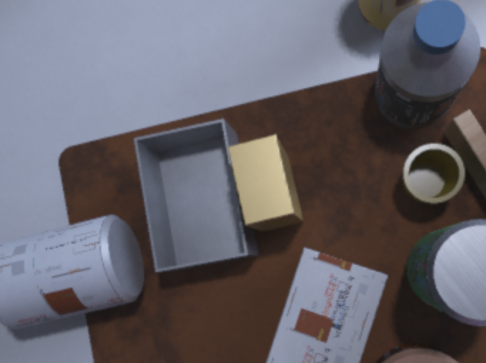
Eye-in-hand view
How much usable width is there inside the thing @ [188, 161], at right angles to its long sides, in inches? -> Around 2.8 in
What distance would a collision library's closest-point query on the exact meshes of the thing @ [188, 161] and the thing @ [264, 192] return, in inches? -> Around 0.2 in
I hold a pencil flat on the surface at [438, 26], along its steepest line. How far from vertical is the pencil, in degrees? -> Around 90°
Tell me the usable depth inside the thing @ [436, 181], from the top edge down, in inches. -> Around 1.6 in
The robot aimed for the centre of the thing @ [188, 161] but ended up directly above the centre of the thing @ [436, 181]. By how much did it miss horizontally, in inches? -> Around 7.5 in
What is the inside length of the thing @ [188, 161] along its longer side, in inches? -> Around 4.2 in
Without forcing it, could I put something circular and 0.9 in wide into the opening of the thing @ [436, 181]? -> Yes
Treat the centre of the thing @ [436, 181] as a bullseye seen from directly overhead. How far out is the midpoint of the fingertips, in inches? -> Around 5.8 in
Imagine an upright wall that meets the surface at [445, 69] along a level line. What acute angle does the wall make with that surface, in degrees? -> Around 37°
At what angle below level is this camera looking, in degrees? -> Around 76°
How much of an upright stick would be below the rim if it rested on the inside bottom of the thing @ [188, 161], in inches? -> Around 1.9 in
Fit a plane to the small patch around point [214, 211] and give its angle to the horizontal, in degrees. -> Around 0°
